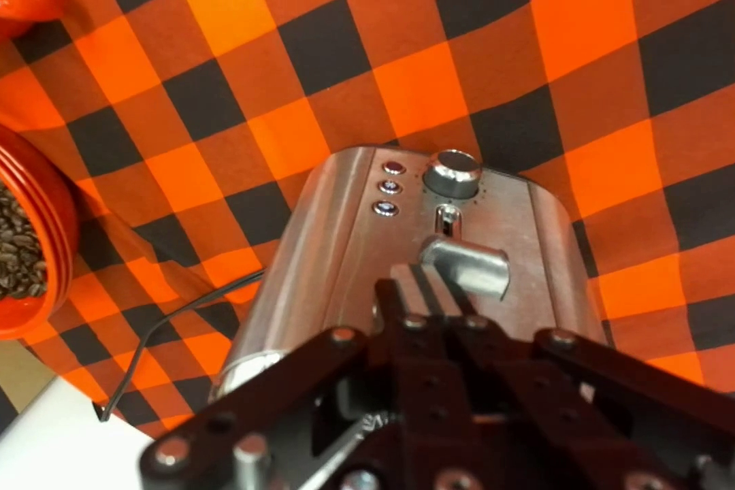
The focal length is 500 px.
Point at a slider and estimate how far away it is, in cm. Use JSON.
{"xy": [473, 265], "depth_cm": 18.0}
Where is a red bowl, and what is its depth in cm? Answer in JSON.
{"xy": [48, 190], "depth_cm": 30.8}
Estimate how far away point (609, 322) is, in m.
0.310
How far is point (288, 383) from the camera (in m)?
0.104
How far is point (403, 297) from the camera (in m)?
0.150
